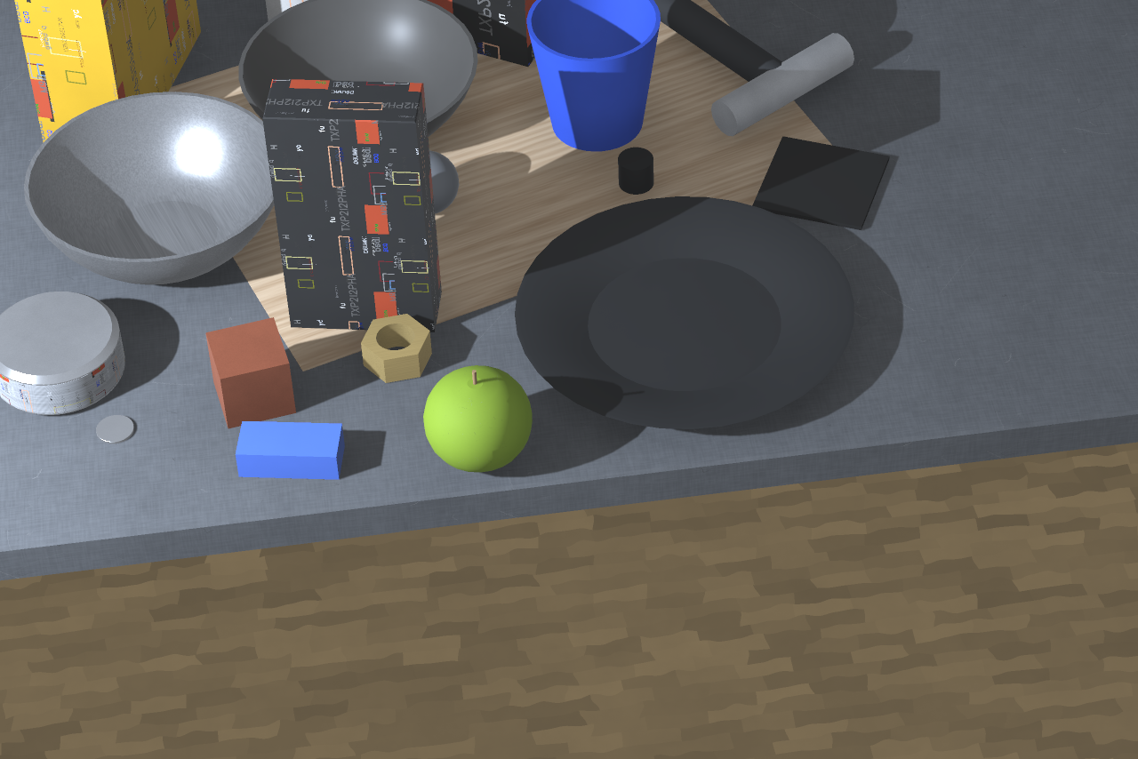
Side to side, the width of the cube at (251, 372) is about 0.05 m.
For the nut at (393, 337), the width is 0.04 m.
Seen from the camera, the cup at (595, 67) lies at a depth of 2.03 m.
